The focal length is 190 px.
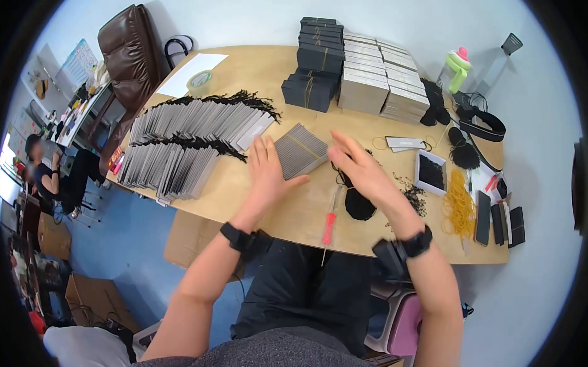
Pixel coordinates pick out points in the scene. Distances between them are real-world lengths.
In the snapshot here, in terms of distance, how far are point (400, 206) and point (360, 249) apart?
16.6 centimetres

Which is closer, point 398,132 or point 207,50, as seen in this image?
point 398,132

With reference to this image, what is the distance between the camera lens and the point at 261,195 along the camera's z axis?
34.2cm

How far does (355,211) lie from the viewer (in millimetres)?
384

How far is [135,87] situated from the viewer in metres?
0.696

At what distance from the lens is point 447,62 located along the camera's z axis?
395 millimetres

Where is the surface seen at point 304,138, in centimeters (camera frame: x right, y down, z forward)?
(2.4, -10.4, 43.5)

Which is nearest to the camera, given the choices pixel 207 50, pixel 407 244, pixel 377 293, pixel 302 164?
pixel 407 244

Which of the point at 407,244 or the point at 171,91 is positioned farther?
the point at 171,91

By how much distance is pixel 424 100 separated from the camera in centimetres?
41.5

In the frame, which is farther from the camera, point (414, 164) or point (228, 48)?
point (228, 48)

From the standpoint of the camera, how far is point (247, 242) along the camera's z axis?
328 mm

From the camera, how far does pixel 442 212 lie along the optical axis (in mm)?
389

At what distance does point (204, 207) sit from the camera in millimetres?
410

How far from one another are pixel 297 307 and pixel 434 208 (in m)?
0.439

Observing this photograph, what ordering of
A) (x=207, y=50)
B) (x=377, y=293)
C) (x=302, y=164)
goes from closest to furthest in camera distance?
(x=302, y=164) < (x=377, y=293) < (x=207, y=50)

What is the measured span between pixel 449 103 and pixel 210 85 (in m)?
0.924

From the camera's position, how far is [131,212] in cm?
104.8

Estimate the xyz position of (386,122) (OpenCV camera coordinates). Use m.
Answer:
(0.273, -0.181, 0.505)

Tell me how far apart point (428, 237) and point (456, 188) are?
0.312 m

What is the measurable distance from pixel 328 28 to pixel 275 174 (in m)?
0.543

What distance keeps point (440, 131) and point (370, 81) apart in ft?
0.993

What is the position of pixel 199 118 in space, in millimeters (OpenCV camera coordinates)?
(-271, -188, 486)
